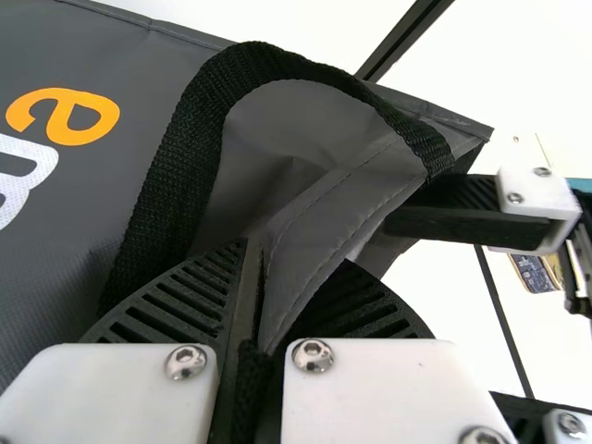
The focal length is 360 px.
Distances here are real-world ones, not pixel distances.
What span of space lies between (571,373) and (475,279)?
0.21 m

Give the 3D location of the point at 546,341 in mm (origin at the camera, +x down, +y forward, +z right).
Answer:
(183, 522, 366)

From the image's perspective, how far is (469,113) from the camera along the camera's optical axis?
0.60 metres

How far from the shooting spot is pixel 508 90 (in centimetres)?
54.9

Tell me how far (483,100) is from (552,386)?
1.404 ft

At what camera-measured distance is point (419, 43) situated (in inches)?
16.23

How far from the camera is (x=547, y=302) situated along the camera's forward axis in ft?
1.81

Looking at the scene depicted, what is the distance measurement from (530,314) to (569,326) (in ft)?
0.30

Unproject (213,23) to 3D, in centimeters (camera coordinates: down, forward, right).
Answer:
(-18.2, 33.9, -7.8)

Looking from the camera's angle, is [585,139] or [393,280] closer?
[393,280]

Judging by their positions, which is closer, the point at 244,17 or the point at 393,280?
the point at 244,17

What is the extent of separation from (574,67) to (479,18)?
244 millimetres

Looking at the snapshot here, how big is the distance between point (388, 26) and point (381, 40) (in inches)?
0.74

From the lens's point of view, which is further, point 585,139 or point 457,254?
point 585,139

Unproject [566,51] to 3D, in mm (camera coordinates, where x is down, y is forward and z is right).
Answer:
(-223, 483, 365)

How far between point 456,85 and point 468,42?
0.09 meters

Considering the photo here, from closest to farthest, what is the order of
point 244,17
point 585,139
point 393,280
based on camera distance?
point 244,17, point 393,280, point 585,139

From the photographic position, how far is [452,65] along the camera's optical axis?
1.525 ft

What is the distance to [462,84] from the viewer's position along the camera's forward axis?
0.51 meters

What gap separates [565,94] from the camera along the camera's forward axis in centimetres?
59.9

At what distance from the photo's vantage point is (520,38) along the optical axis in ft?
1.44

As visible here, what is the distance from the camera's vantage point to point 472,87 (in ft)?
1.72

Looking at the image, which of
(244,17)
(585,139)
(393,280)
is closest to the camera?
(244,17)
